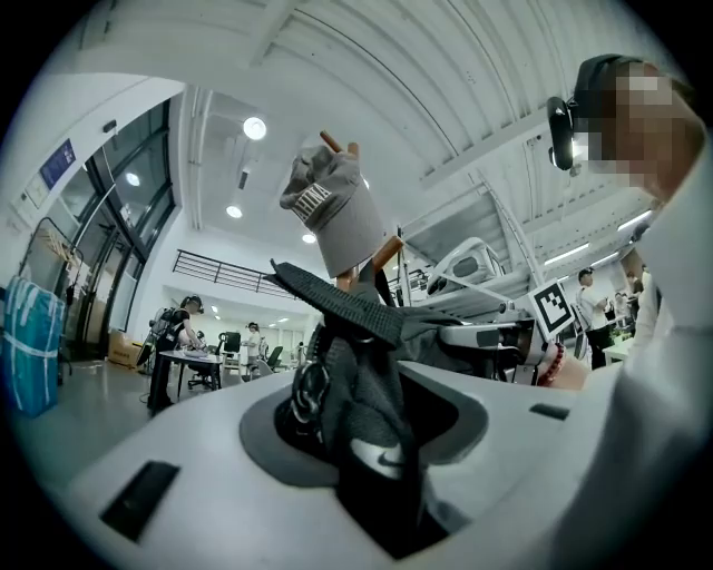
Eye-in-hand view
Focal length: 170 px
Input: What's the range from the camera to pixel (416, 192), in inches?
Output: Approximately 70.2 inches.
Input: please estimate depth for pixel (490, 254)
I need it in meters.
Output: Approximately 0.653 meters.
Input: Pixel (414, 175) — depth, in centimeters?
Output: Approximately 157.4 centimeters.
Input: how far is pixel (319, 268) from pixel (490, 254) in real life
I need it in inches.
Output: Approximately 239.0 inches.
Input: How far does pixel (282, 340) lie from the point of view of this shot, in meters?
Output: Approximately 5.170 meters.
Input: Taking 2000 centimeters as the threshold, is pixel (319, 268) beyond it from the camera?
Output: No.
